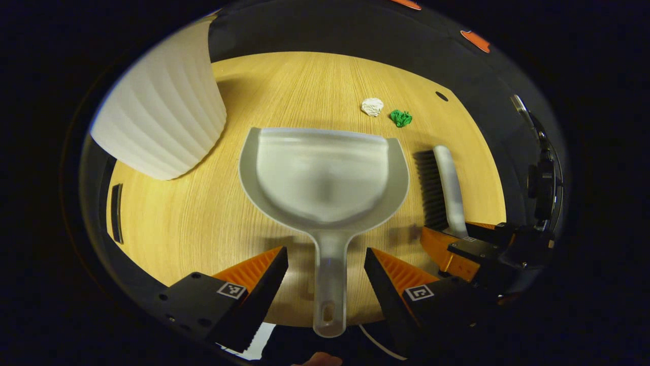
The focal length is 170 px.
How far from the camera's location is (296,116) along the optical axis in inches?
8.71

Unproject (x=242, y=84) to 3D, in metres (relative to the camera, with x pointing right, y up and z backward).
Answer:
(-0.171, 0.241, -0.244)

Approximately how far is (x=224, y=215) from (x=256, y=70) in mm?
369

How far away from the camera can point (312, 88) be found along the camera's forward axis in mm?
245

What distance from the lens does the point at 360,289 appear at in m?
0.151

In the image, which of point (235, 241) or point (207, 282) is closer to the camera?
point (207, 282)

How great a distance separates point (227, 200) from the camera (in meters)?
0.172

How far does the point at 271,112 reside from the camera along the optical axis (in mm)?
220

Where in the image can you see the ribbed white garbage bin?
(162, 112)

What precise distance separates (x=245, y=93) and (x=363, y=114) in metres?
0.224

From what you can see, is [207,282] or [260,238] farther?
[260,238]

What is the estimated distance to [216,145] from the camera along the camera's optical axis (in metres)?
0.195

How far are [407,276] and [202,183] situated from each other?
0.826 feet

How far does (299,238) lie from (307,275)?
5.0 cm

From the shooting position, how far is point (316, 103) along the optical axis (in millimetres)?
232

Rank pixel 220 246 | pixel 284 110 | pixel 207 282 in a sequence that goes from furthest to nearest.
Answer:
pixel 284 110 > pixel 220 246 > pixel 207 282

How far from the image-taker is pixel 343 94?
0.248 metres

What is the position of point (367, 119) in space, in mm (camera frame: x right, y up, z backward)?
(69, 122, -235)

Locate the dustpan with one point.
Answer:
(325, 178)
